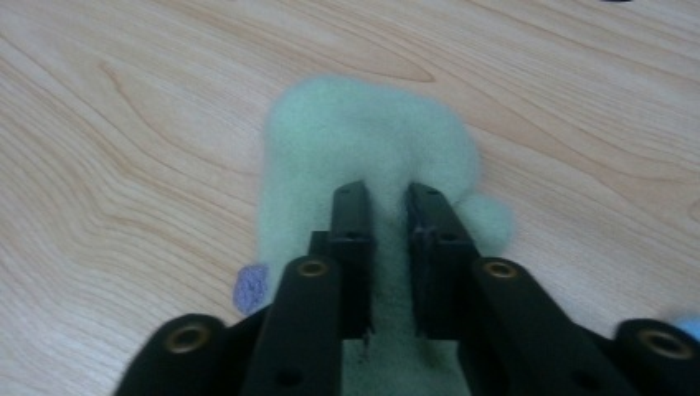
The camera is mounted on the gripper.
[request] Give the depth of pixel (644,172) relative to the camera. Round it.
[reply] Maybe 13 centimeters.
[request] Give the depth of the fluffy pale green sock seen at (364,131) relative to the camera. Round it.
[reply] Maybe 10 centimeters.
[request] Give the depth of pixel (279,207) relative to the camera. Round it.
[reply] Maybe 10 centimeters.
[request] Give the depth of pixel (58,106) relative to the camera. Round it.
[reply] Maybe 14 centimeters.
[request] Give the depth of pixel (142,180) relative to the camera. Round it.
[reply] Maybe 13 centimeters.
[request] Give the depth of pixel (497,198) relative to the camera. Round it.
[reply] Maybe 12 centimeters.
